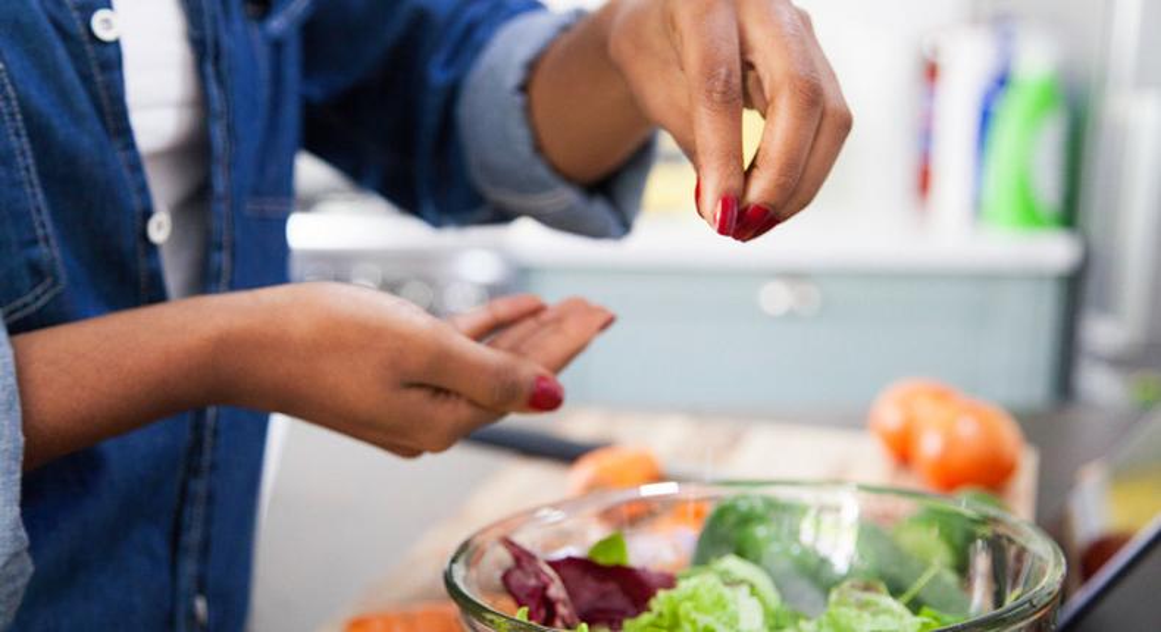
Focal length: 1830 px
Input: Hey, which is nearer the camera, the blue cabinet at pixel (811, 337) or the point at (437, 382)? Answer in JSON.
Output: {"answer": "point at (437, 382)"}
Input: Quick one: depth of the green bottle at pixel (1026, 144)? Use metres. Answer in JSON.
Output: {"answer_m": 2.326}
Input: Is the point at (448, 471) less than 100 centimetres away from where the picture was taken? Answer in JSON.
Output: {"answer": false}
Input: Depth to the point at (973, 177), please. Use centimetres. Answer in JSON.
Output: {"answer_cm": 239.7}
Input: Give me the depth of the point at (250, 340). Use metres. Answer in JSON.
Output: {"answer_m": 1.157}
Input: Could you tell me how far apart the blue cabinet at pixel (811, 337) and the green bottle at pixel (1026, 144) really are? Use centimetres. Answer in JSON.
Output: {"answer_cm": 36.5}
